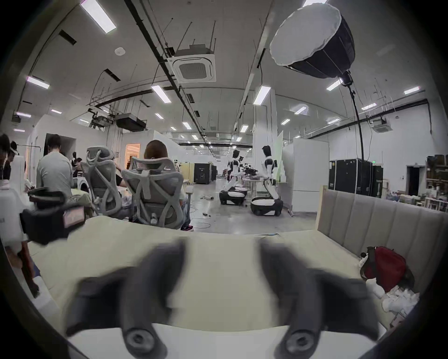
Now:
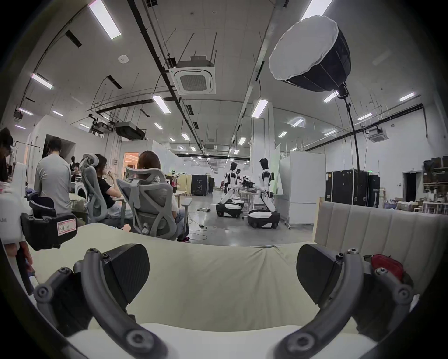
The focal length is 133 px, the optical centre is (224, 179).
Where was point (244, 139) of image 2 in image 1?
[246, 126]
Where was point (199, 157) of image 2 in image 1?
[202, 145]
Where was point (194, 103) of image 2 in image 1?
[194, 91]
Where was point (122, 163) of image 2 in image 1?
[124, 155]
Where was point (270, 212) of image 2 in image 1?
[273, 200]
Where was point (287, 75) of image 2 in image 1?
[289, 61]
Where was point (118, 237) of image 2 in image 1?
[125, 228]
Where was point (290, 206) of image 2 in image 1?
[294, 194]
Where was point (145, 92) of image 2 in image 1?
[144, 83]
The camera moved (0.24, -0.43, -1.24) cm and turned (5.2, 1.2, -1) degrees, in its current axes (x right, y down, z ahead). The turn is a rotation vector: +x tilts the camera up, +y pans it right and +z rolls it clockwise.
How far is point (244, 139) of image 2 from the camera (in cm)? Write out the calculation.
Same point in image 1: (246, 126)
Lens distortion: small
With the camera's turn undone = (246, 126) rotated by (-5.2, -1.2, 1) degrees = (243, 140)
Shift in x = 243 - 244 = -1 px, too small to triangulate
Depth by eye: about 679.3 cm
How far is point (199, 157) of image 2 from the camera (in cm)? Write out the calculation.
Same point in image 1: (202, 145)
Lens distortion: small
With the camera's turn undone = (202, 145) rotated by (-5.2, -1.2, 1) degrees = (200, 157)
Shift in x = 200 - 199 = 1 px, too small to triangulate
Depth by eye: about 797.3 cm
